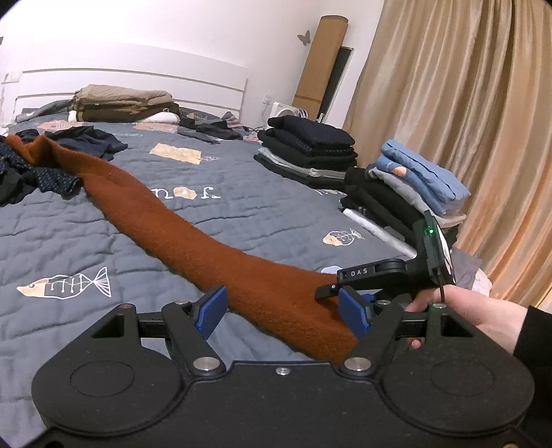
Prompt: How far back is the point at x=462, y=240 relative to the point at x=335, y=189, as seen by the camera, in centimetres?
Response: 22.4 centimeters behind.

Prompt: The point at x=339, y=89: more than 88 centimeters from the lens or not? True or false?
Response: true

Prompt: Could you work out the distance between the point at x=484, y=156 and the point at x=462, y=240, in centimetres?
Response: Straight line: 47.3 centimeters.

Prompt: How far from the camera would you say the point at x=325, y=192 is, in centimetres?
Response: Roughly 87.5 centimeters.

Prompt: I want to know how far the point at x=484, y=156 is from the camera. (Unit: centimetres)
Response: Close to 101.2 centimeters.

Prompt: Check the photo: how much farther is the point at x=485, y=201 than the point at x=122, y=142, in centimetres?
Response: About 25.7 centimeters further away.

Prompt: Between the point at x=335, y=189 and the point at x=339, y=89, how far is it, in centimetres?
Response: Approximately 132.5 centimeters.

